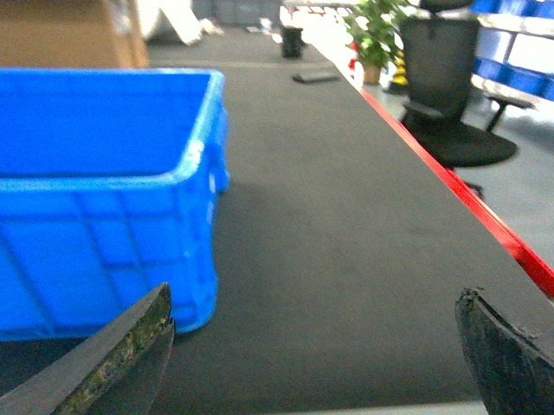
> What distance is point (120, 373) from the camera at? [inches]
I'd estimate 2.8 inches.
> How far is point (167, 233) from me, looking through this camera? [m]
Its depth is about 0.262 metres.
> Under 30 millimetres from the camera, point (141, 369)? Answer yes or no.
no
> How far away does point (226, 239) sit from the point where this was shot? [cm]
44.8 centimetres from the camera.
